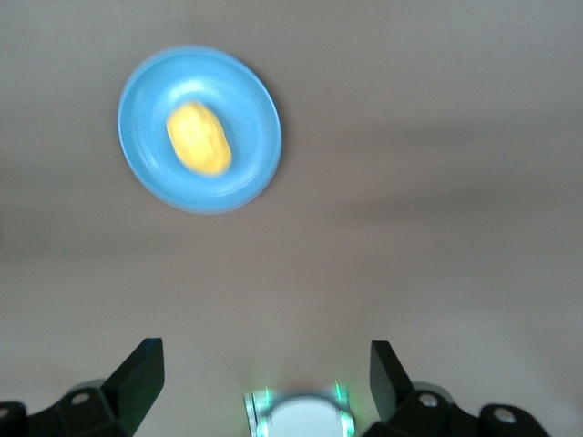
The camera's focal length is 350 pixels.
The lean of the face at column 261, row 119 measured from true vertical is 80°.
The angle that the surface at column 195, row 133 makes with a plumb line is 83°.
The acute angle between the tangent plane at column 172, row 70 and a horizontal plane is 19°.
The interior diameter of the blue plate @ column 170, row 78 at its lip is 19 cm.
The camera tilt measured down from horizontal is 66°.
